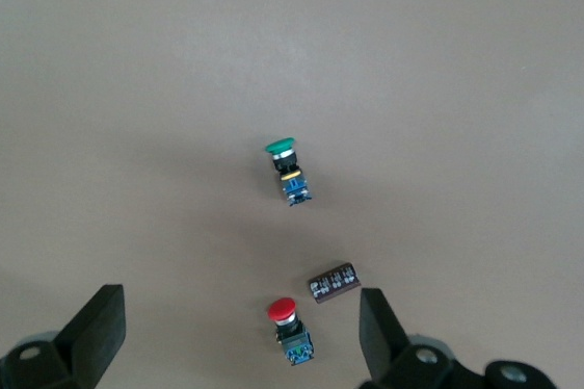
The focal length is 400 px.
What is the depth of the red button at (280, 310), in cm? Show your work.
True span ≈ 3.4 cm
Edge pixels: (272, 319), (291, 300)
Span in pixels = sqrt((291 - 272)^2 + (319 - 300)^2) = 27 px
Distance = focal length * true span / span in pixels = 400 * 3.4 / 27 = 50.4 cm
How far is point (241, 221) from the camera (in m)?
0.53
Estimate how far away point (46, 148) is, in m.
0.52
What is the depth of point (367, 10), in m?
0.50
